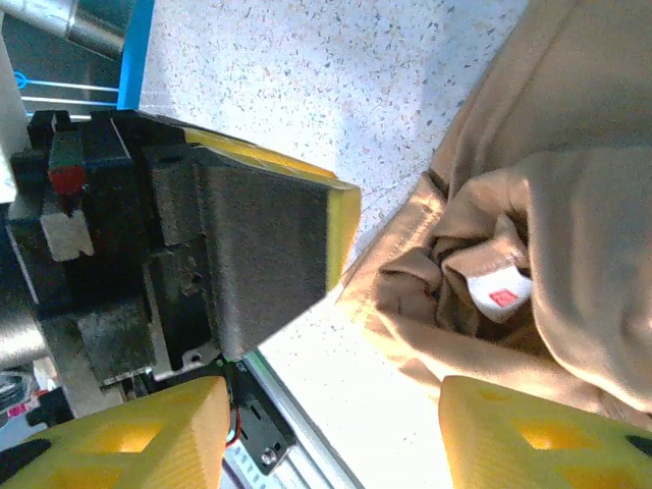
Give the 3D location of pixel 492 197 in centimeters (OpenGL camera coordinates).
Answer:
(6.1, 1.9, -14.6)

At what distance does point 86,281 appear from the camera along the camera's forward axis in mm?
83

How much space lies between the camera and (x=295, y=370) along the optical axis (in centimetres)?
32.4

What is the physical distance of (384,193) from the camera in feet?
0.771

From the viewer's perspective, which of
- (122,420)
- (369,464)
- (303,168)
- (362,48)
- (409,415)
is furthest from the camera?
(369,464)

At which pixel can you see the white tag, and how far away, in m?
(498,290), 0.142 m

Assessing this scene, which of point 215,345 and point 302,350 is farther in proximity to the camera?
point 302,350

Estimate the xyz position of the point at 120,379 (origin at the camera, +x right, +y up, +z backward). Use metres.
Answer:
(-0.044, -0.028, -0.085)

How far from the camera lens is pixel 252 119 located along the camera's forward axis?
29.9 centimetres

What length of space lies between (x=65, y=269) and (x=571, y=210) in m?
0.134

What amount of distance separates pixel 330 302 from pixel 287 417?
5.13 inches

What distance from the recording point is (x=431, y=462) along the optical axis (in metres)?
0.251

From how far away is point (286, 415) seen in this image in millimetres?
345

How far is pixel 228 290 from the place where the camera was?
0.107 m

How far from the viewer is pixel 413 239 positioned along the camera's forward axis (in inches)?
8.52

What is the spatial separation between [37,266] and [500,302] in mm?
138

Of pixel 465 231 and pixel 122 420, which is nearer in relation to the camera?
pixel 122 420

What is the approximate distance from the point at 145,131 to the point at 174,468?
0.098 meters
